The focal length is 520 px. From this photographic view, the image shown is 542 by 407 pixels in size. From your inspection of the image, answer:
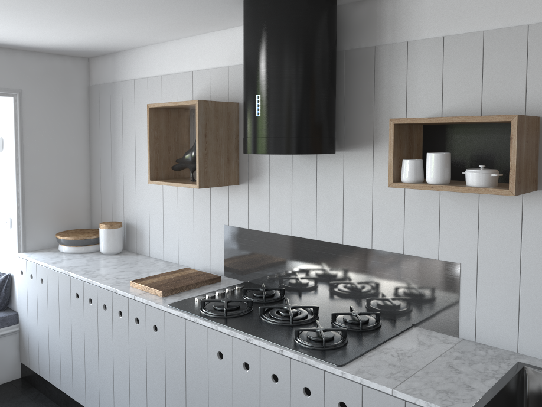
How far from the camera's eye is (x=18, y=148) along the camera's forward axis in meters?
3.52

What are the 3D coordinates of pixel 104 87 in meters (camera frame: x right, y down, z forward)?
(-1.21, -0.84, 3.71)

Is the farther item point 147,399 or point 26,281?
point 26,281

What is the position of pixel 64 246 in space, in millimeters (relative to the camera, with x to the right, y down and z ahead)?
(-1430, 299, 3587)

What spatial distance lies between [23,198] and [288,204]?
79.9 inches

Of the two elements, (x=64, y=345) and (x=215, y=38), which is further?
(x=64, y=345)

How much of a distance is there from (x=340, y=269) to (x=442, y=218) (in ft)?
1.84

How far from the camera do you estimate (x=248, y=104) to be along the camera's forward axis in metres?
2.23

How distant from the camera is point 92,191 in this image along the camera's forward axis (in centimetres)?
393

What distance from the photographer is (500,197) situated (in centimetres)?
198

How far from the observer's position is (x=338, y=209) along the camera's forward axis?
246 centimetres

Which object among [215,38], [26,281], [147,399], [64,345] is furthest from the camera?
[26,281]

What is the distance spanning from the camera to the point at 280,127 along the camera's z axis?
2.14m

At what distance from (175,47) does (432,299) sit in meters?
2.08

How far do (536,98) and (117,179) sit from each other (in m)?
2.75

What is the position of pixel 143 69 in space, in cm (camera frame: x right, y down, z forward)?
(-85, -89, 339)

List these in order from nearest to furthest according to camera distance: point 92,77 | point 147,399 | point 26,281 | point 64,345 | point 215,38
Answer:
1. point 147,399
2. point 215,38
3. point 64,345
4. point 26,281
5. point 92,77

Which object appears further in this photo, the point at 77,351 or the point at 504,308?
the point at 77,351

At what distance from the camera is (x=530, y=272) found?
1939mm

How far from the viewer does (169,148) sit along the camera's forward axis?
3.02 m

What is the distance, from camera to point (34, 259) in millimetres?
3417

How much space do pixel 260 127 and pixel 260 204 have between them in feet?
2.28

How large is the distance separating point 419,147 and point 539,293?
686 millimetres
